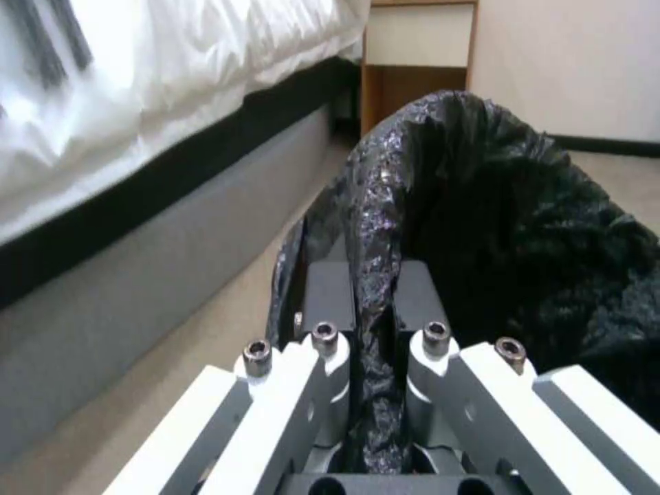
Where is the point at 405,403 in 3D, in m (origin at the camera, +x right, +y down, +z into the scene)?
(0.020, 0.032, 0.095)

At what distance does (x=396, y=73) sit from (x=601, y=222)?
144.5 cm

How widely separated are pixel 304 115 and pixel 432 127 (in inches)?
37.98

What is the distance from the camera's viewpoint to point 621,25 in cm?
122.4

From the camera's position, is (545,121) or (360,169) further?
(545,121)

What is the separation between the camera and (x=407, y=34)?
118.5 cm

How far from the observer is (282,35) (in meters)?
0.782

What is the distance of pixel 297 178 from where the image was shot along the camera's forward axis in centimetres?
102.5

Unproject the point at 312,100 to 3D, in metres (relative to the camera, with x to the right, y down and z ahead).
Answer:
(-0.066, -0.368, 1.093)

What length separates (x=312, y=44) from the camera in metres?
0.927

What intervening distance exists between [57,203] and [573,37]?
1.635m

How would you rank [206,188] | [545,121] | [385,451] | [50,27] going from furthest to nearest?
[545,121], [206,188], [50,27], [385,451]

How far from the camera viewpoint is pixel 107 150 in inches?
16.39

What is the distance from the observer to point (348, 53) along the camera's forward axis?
125.2 cm

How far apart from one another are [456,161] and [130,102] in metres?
0.430

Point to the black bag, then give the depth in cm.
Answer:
[481, 206], 18.6 cm

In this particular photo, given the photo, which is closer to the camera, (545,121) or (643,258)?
(643,258)

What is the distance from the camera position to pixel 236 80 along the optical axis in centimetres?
66.1
